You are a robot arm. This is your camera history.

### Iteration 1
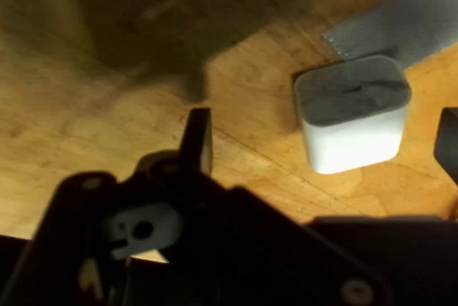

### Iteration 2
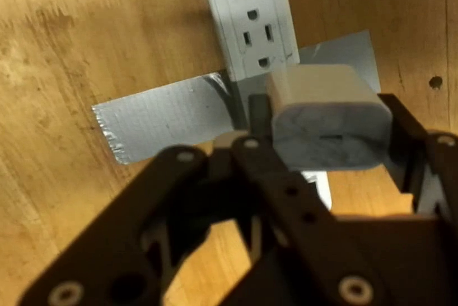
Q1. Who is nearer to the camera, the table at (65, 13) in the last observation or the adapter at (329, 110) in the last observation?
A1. adapter

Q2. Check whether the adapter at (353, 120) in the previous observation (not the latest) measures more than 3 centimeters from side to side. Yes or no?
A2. Yes.

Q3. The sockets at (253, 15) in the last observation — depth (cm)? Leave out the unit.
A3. 23.8

